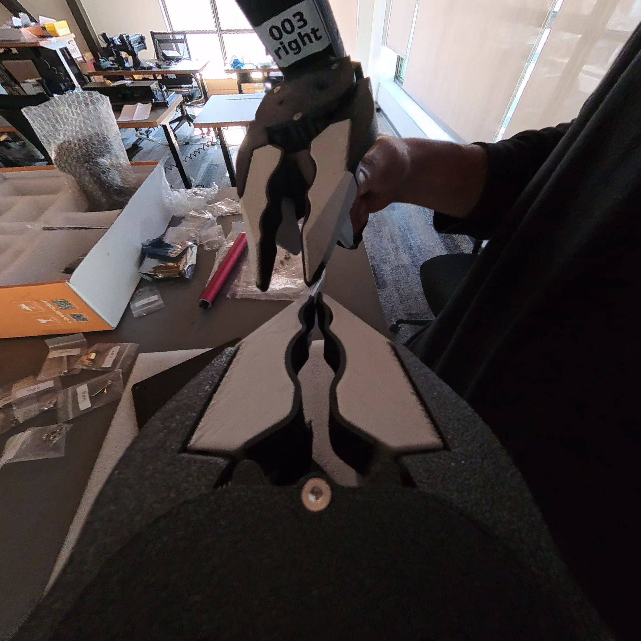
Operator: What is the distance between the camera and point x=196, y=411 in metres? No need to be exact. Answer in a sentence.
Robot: Along the camera's viewing axis, point x=196, y=411 is 0.07 m out.
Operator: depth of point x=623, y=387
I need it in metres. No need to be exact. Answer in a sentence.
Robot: The camera is separated from point x=623, y=387 by 0.12 m.
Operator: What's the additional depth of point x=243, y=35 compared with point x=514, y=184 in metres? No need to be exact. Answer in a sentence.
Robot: Measured from the camera, point x=243, y=35 sits behind point x=514, y=184 by 4.30 m.
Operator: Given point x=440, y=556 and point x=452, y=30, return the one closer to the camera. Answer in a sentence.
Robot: Of point x=440, y=556 and point x=452, y=30, the shallower in depth is point x=440, y=556.
